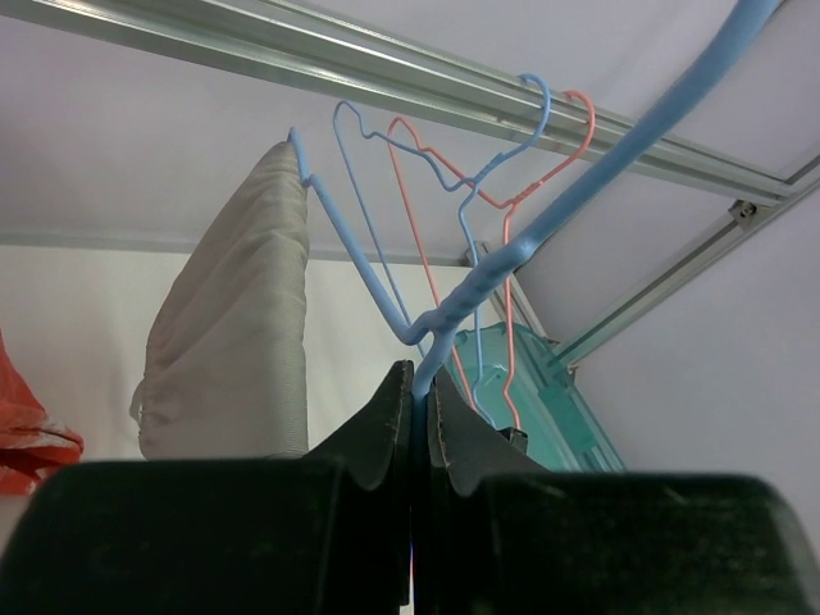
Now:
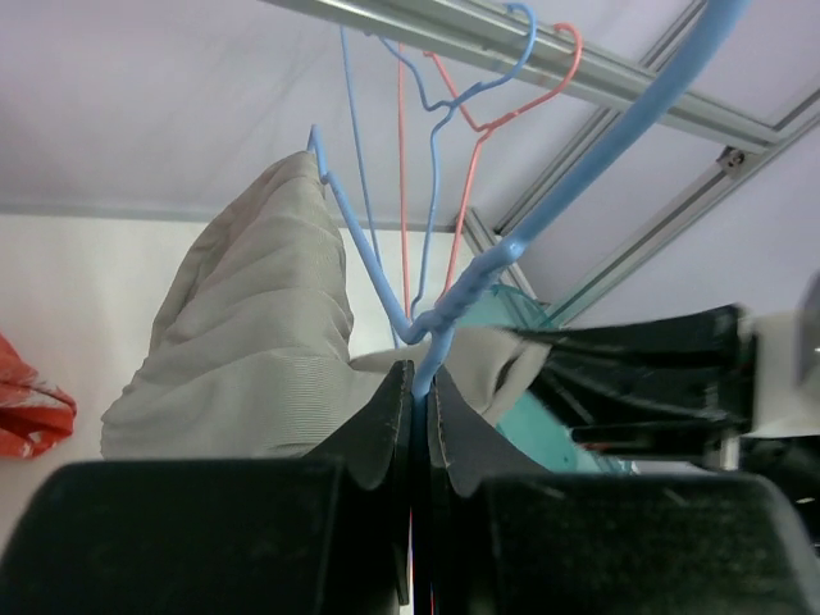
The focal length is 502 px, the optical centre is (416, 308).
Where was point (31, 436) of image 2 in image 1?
[37, 472]
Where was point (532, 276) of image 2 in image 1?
[543, 315]
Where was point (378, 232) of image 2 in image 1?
[390, 267]
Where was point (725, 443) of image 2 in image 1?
hidden
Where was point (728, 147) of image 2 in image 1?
[738, 200]
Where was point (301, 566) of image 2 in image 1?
on the gripper
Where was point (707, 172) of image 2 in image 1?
[719, 221]
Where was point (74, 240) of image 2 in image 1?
[90, 272]
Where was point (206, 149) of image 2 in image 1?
[223, 185]
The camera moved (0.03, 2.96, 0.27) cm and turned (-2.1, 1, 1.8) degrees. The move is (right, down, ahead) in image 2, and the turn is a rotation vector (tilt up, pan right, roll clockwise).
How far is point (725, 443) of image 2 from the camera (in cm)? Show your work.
Match in image 1: hidden, so can't triangulate
Depth by eye ≈ 22.2 cm
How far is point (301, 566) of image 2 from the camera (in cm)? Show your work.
Match in image 1: it moves with the camera, so can't triangulate
Depth by eye ≈ 3.0 cm
